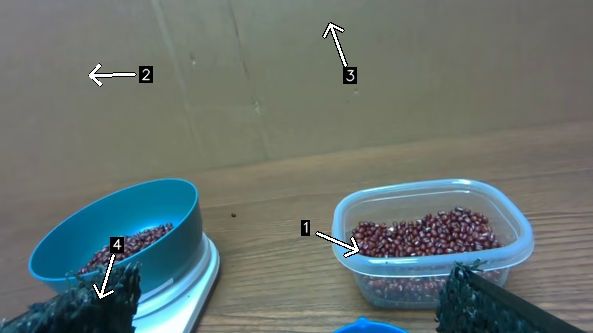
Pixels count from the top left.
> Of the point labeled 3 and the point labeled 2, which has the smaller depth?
The point labeled 3
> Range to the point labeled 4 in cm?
7.6 centimetres
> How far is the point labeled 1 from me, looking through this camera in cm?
30.2 centimetres
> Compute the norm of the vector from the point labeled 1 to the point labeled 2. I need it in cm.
62.2 centimetres
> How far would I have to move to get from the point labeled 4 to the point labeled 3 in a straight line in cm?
54.0 centimetres
